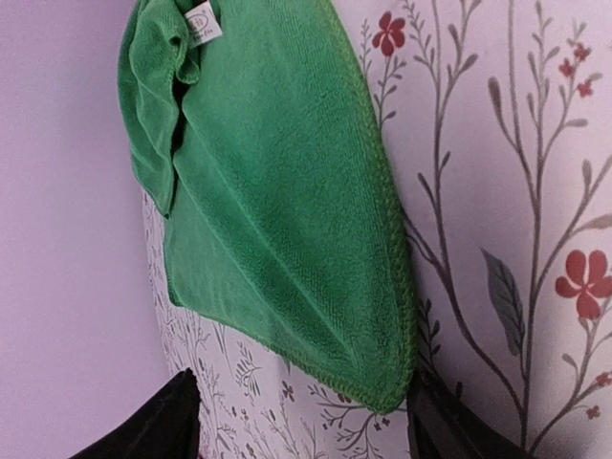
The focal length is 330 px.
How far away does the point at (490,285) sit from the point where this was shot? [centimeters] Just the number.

7.3

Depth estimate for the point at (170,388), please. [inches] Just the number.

3.0

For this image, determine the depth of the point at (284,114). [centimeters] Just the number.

12.9

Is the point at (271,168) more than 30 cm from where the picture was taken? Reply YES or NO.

NO

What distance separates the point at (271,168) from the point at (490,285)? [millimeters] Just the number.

101

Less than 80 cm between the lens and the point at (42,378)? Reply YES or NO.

YES

